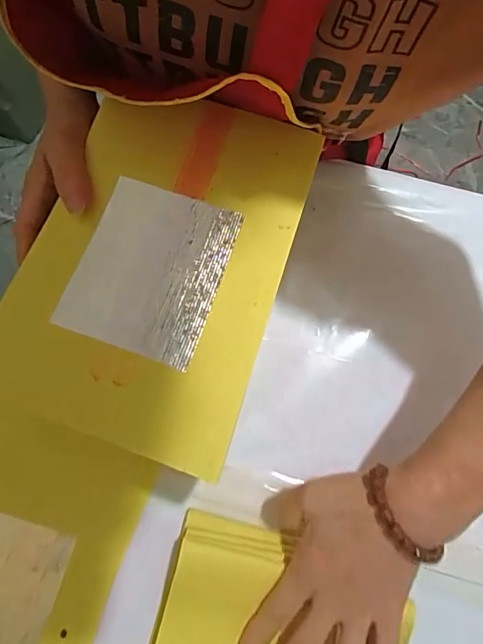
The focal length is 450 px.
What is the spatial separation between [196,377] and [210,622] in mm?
194

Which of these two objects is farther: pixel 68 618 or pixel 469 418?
pixel 68 618

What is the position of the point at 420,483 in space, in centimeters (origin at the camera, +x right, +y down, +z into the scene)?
(10.8, 9.0, 29.6)

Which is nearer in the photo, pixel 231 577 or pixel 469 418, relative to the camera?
pixel 469 418

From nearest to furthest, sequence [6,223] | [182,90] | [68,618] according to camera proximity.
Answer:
1. [182,90]
2. [68,618]
3. [6,223]

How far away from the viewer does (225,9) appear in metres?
0.189

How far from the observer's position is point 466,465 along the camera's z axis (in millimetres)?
283

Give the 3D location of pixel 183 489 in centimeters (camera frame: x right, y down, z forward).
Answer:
(-4.3, 12.2, 39.9)

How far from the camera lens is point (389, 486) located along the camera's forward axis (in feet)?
1.015

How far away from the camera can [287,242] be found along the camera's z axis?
0.291 meters

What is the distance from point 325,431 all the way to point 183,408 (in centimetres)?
17.5

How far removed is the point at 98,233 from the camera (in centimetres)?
29.5

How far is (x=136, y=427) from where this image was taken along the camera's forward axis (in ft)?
0.906

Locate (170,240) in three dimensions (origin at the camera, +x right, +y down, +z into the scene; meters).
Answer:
(-0.046, -0.057, 0.297)

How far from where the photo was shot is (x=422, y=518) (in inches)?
11.78

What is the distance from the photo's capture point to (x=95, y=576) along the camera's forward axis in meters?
0.388

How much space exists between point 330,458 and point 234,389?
0.526 ft

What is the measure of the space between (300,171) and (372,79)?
9.3 centimetres

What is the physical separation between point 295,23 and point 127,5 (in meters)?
0.090

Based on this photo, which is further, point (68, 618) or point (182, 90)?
point (68, 618)

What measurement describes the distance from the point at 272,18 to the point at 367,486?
28.1cm

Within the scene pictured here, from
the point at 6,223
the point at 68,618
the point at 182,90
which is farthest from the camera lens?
the point at 6,223

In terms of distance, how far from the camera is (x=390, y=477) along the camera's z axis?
31.1cm
